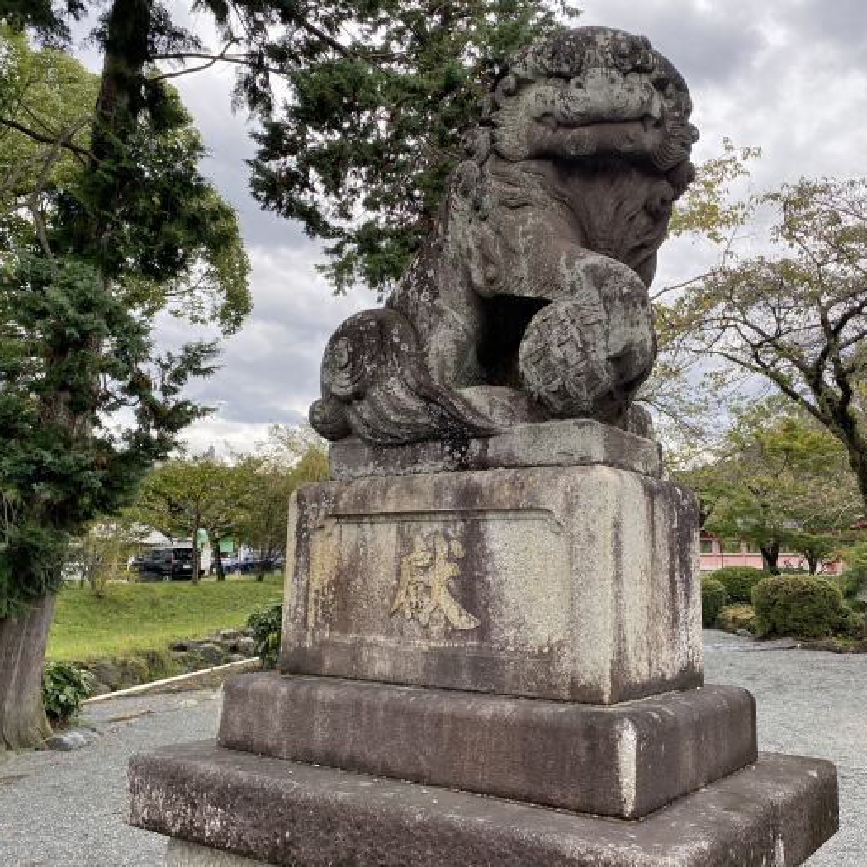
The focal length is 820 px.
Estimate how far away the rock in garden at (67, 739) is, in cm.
761.3
